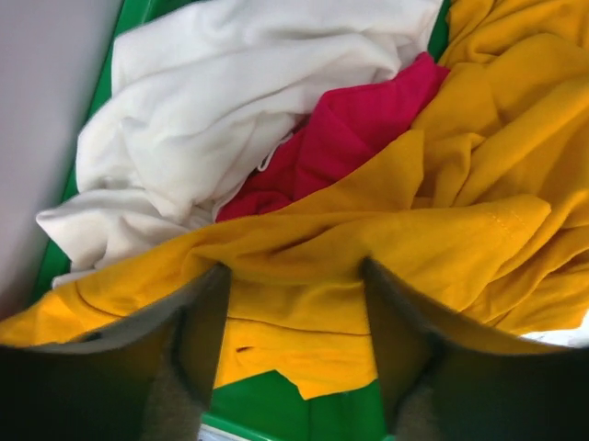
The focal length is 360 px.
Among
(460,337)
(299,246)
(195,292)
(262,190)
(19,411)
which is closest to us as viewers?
(19,411)

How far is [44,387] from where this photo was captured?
4.6 centimetres

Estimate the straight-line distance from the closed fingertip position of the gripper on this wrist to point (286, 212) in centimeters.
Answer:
2.3

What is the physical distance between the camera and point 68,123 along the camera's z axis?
14.8 centimetres

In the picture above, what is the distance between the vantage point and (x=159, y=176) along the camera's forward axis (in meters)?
0.150

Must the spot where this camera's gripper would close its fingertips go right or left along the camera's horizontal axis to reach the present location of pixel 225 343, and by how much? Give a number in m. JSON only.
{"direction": "left", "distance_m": 0.032}

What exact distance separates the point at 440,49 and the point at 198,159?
144 millimetres

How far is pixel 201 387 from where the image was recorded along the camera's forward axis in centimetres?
10.3

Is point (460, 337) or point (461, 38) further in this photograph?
point (461, 38)

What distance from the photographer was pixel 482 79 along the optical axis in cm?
16.6

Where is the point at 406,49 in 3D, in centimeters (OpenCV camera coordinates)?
(5.3, -8.5, 17.7)

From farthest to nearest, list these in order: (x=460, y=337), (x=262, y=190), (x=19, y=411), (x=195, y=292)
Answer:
(x=262, y=190) → (x=195, y=292) → (x=460, y=337) → (x=19, y=411)

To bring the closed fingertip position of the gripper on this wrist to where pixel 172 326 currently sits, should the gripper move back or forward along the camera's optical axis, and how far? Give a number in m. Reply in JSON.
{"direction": "back", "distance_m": 0.067}

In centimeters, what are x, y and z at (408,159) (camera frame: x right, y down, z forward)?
(4.4, -2.5, 14.6)

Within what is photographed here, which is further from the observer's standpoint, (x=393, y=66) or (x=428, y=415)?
(x=393, y=66)

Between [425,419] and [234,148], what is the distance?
11.4cm

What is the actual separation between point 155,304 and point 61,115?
98 mm

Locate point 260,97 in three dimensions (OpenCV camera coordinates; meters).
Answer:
(-0.015, -0.049, 0.144)

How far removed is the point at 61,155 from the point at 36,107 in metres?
0.029

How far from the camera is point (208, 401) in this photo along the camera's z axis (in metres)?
0.110

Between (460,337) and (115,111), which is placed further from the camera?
(115,111)

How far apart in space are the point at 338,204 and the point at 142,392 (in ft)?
0.344

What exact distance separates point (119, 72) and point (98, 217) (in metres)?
0.062

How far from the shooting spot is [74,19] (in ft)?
0.416

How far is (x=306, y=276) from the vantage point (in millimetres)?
139

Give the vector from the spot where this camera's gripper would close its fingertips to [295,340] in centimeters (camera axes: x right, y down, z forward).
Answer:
(0.0, 3.4, 1.1)

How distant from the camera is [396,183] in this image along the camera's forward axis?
0.148 m
